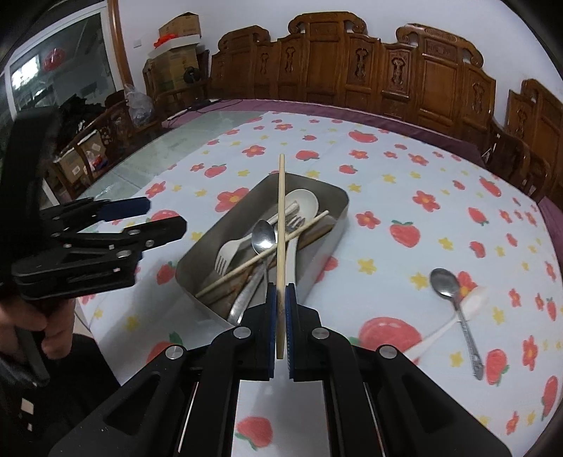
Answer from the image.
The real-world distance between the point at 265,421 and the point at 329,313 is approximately 131 mm.
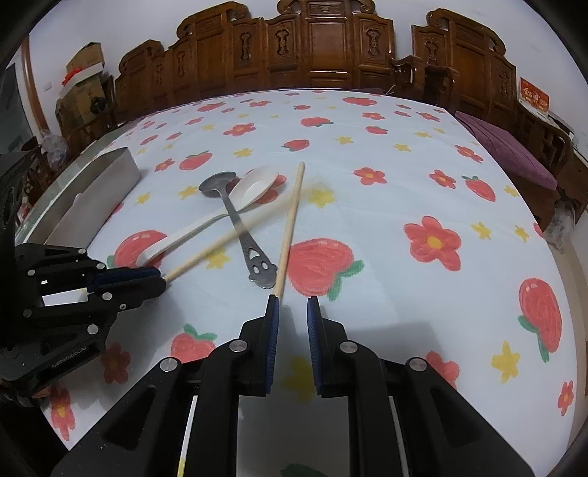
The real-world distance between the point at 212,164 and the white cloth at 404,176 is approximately 231 mm.
